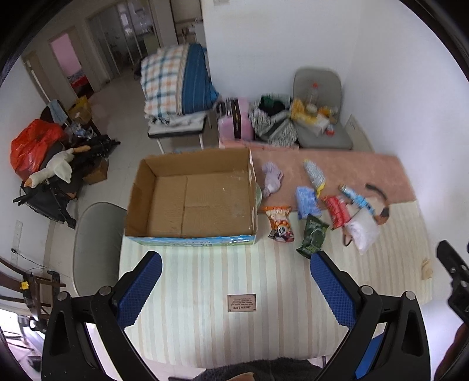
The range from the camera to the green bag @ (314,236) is 44.9cm.
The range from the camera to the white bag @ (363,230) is 43.0cm.
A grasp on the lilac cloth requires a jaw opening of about 5.7cm.
